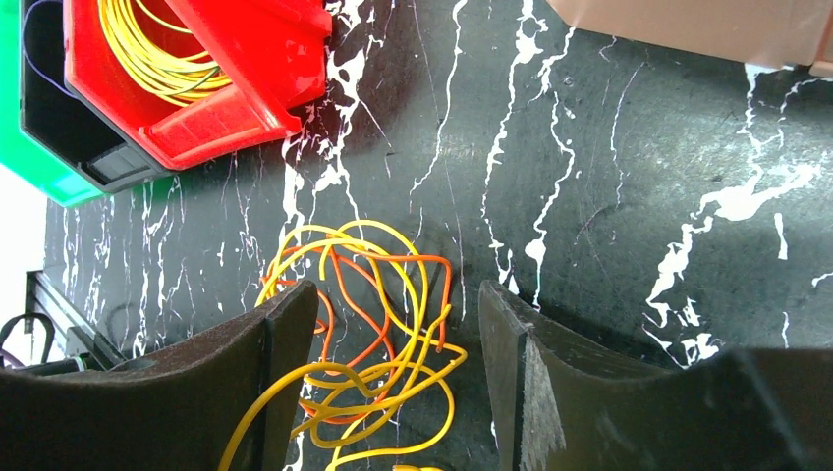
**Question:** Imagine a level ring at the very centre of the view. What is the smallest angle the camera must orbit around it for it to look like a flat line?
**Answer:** 51 deg

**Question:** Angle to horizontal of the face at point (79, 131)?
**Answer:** 86 deg

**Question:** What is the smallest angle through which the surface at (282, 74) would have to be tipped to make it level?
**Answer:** 79 deg

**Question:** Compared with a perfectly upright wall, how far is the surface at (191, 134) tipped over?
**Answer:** 48 deg

